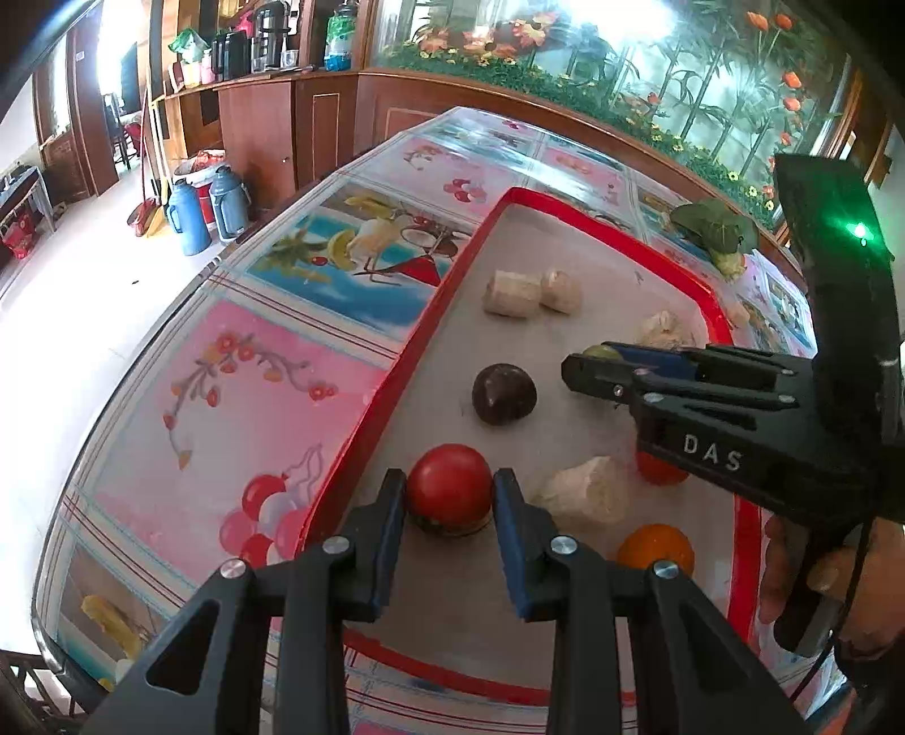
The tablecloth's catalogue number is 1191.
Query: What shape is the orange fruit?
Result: Round, like a ball.
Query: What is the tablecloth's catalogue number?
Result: 1191
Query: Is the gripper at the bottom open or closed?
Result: The gripper is open.
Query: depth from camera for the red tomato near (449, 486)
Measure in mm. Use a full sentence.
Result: Measured from the camera, the red tomato near (449, 486) is 108mm away.
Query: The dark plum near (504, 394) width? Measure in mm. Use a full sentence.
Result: For the dark plum near (504, 394), the width is 28mm.
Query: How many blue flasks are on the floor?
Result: There are two blue flasks on the floor.
